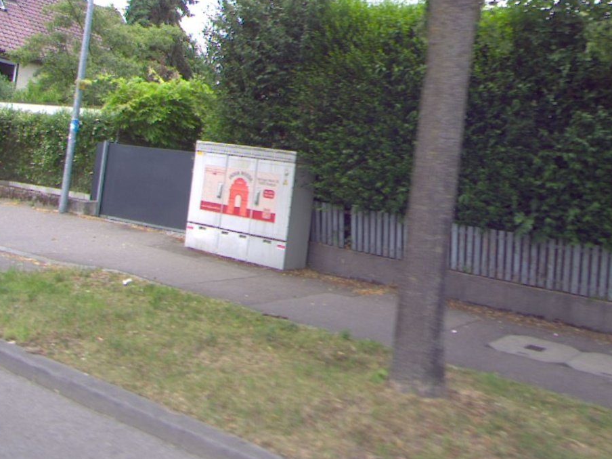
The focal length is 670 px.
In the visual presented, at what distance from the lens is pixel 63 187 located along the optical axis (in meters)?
14.3

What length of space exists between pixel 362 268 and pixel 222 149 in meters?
2.78

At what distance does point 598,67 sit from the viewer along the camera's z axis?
7.24 metres

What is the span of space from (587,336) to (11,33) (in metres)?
33.4

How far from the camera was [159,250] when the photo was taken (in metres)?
10.3

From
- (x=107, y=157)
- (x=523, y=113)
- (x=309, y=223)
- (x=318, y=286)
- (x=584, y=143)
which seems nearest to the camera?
(x=584, y=143)

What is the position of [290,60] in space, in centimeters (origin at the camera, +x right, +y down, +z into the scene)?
(-20, -233, 961)

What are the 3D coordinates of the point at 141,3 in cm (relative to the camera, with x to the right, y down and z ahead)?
(-719, -970, 3067)

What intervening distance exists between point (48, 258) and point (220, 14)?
13.3ft

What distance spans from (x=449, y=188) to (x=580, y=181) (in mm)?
3885

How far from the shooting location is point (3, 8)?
34.7 metres

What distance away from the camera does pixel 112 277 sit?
7877 mm

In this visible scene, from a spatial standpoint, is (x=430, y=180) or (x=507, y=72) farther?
(x=507, y=72)

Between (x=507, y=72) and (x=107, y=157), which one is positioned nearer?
(x=507, y=72)

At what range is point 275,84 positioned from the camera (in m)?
9.77

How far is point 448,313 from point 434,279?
3.71 m

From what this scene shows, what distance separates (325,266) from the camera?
9.70m

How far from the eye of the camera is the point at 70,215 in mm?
12944

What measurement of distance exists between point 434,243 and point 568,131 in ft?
13.9

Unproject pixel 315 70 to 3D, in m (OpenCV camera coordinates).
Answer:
(0.14, -2.13, 9.28)

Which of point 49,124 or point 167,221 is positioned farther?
point 49,124

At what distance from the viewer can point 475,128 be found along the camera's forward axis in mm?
8021

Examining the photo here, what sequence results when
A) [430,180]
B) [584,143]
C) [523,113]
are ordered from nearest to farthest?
[430,180], [584,143], [523,113]
